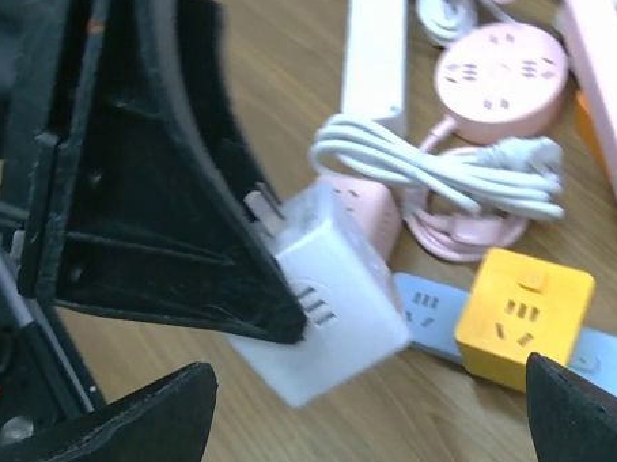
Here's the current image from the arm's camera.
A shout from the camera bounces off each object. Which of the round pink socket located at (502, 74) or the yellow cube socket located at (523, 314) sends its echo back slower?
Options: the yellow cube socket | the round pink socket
the round pink socket
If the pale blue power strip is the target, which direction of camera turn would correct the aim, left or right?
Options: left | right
right
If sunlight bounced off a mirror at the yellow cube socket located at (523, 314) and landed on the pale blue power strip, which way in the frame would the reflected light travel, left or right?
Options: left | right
left
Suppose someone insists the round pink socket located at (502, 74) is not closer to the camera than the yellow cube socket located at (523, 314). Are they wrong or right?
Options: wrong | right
right
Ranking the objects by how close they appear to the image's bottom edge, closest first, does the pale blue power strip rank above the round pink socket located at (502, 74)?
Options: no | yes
yes
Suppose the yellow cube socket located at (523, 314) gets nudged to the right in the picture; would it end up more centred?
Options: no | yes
no
